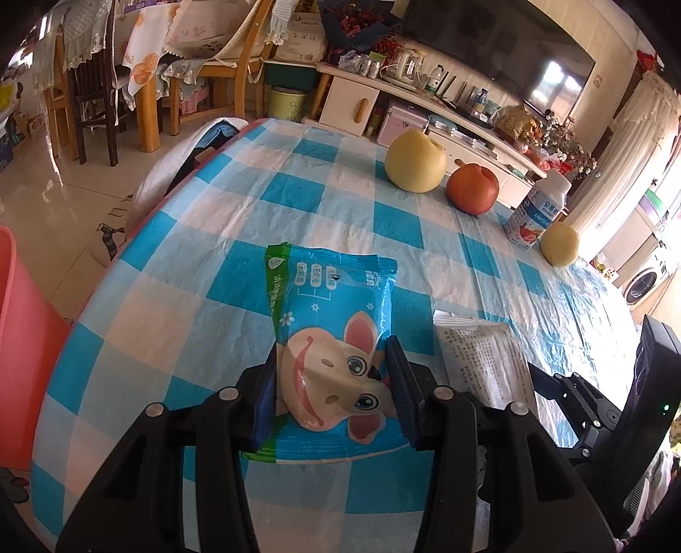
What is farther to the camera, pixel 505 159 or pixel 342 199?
pixel 505 159

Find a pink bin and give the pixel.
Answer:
(21, 349)

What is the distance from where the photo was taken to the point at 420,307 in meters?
0.20

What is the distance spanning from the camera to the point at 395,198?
297 mm

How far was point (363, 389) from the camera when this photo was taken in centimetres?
9.8

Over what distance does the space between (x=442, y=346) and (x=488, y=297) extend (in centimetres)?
10.8

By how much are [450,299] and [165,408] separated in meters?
0.23

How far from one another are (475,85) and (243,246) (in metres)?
1.73

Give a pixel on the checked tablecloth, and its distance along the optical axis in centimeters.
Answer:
(179, 306), 14.9 centimeters

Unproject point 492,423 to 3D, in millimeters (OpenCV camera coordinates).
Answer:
(51, 48, 64)

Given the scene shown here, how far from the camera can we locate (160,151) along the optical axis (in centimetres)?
97.5

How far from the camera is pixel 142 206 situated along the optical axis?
0.20 meters

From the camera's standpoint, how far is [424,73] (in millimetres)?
1096

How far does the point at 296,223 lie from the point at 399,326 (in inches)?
4.81

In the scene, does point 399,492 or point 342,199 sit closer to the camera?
point 399,492

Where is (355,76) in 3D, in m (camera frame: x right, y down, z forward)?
(0.093, -0.980, 0.990)

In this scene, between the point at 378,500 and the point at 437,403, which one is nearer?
the point at 437,403

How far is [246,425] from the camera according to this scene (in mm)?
67

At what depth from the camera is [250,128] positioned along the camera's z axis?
0.32 m
